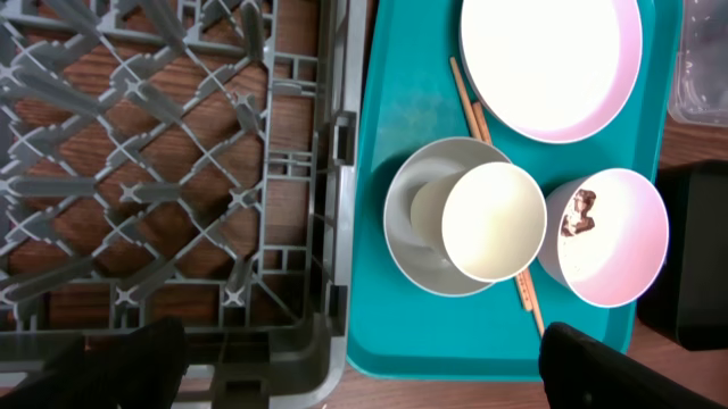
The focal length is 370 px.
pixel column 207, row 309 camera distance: 27.5 cm.
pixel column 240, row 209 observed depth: 28.0 cm.
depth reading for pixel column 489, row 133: 32.9 cm.
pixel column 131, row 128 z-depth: 26.2 cm.
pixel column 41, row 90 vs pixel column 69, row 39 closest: Pixel column 41, row 90.
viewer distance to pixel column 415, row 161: 29.0 cm.
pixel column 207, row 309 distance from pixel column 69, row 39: 20.7 cm.
